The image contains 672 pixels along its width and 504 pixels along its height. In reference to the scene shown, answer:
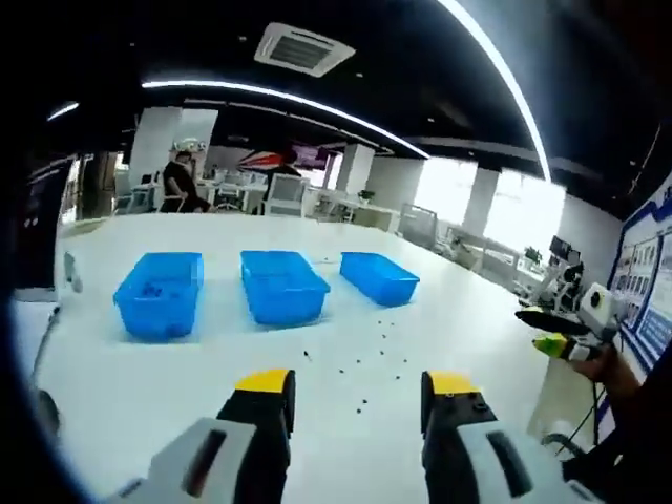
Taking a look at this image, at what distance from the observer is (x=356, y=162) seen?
4.558m

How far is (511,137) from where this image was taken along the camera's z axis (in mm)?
2289

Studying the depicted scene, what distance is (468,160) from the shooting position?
3980 mm

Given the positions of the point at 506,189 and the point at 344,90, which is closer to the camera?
the point at 344,90

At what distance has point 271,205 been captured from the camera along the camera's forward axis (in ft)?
7.511

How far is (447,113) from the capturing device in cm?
248.6

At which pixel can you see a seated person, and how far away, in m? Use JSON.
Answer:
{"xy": [182, 182], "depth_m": 1.871}

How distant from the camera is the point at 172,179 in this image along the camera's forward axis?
67.62 inches

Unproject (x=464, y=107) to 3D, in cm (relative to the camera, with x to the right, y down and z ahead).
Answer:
(156.6, -227.9, 212.5)

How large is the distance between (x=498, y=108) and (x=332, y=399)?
10.885 ft

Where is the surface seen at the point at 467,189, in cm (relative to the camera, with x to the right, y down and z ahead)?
(255.1, -181.6, 413.5)

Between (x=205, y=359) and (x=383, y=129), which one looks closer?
(x=205, y=359)

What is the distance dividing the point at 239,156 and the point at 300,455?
195.01 inches

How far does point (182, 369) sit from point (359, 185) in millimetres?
5139

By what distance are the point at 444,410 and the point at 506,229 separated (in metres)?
4.853

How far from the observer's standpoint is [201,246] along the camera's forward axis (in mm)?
475

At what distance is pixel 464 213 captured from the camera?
427.3cm

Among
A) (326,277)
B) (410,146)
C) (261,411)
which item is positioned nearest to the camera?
(261,411)
